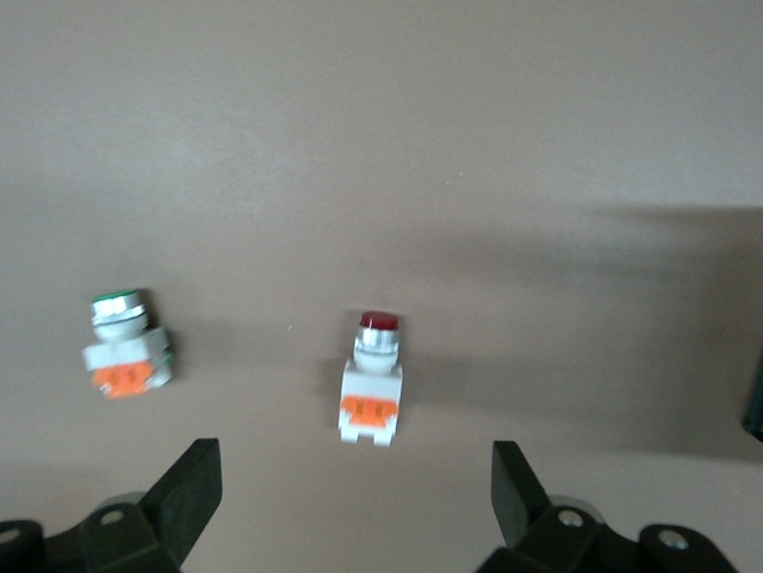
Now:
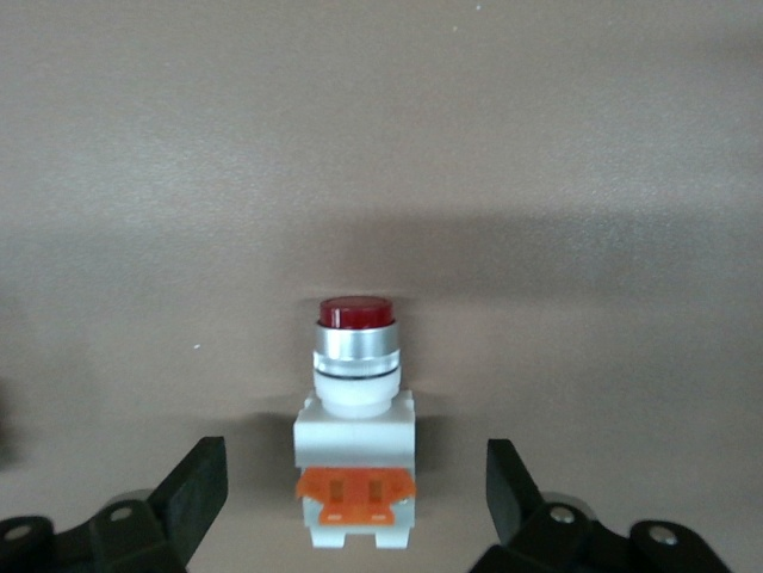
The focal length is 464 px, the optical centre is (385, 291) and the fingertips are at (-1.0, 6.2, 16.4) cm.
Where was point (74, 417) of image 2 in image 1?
[218, 358]
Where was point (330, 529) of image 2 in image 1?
[353, 428]
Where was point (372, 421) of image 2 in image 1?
[381, 376]
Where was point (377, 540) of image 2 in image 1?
[375, 438]
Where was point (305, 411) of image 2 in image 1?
[347, 367]
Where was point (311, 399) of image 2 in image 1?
[350, 362]
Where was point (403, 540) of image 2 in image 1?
[388, 438]
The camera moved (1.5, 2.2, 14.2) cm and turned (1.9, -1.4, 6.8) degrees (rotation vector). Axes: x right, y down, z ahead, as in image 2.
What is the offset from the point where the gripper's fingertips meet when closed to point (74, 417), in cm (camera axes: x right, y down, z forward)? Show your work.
Same point in image 1: (218, 358)
Lens distortion: small
Without the rotation = (218, 358) rotated by (-1.9, 1.4, -6.8) degrees = (240, 392)
Parallax in x = 240 − 74 = 166 px
Pixels from centre = 240 − 385 = -145 px
Depth = (focal length × move right − pixels from centre × move ahead) ÷ parallax = (464 × 1.5 − (-145) × 14.2) ÷ 166 = (696 − (-2059)) ÷ 166 = 2755 ÷ 166 = 16.6 cm
Right of the camera ≈ -11.3 cm
Down from the camera ≈ 4.6 cm
From the fingertips = (right, down, depth) − fingertips = (-11.3, 4.6, 16.6) − (-1.0, 6.2, 16.4) = (-10.3, -1.6, 0.2) cm
Between the fingers? no
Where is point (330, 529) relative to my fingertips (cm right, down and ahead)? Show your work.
Same point in image 1: (353, 428)
Lens distortion: small
Without the rotation = (353, 428) rotated by (-1.9, 1.4, -6.8) degrees = (382, 447)
Parallax in y = 447 − 529 = -82 px
Pixels from centre = 447 − 291 = 156 px
Depth = (focal length × move down − pixels from centre × move ahead) ÷ parallax = (464 × 2.2 − 156 × 14.2) ÷ (-82) = (1020.8 − 2215.2) ÷ (-82) = -1194.4 ÷ (-82) = 14.6 cm
Right of the camera = (x − centre x) × depth ÷ focal length = (330 − 385) × 14.6 ÷ 464 = -1.7 cm
Down from the camera = (y − centre y) × depth ÷ focal length = (529 − 291) × 14.6 ÷ 464 = 7.5 cm
From the fingertips = (right, down, depth) − fingertips = (-1.7, 7.5, 14.6) − (-1.0, 6.2, 16.4) = (-0.7, 1.3, -1.8) cm
Between the fingers? maybe
